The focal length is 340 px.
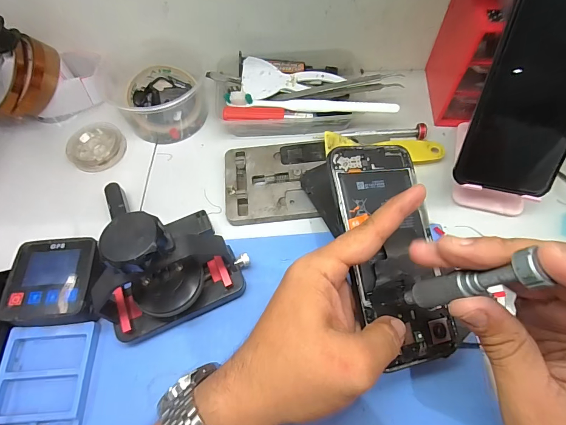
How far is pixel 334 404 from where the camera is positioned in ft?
0.573

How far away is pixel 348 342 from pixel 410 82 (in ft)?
1.189

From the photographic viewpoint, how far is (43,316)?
0.881ft

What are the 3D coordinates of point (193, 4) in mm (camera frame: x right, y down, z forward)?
(-98, -228, 376)

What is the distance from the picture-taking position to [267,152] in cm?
37.3

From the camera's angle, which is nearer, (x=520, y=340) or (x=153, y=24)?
(x=520, y=340)

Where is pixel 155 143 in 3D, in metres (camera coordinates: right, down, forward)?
(-0.148, -0.080, 0.399)

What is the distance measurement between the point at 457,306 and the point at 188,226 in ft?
0.756

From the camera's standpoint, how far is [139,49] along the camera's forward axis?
1.326 ft

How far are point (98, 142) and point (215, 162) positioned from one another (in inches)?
5.60

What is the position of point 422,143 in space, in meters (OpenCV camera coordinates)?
(0.151, -0.074, 0.370)

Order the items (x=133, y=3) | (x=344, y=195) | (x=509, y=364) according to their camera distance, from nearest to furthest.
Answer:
1. (x=509, y=364)
2. (x=344, y=195)
3. (x=133, y=3)

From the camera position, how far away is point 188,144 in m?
0.398

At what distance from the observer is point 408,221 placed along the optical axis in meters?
0.260

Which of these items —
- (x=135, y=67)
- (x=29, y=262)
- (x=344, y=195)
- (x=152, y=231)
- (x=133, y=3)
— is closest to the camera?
(x=152, y=231)

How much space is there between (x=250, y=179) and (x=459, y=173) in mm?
199

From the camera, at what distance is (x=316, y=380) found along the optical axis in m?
0.173

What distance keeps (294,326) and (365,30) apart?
0.356m

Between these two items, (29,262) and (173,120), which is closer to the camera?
(29,262)

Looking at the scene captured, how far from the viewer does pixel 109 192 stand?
340 mm

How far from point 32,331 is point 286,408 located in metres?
0.235

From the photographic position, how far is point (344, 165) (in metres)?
0.256

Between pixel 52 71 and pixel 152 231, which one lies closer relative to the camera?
pixel 152 231
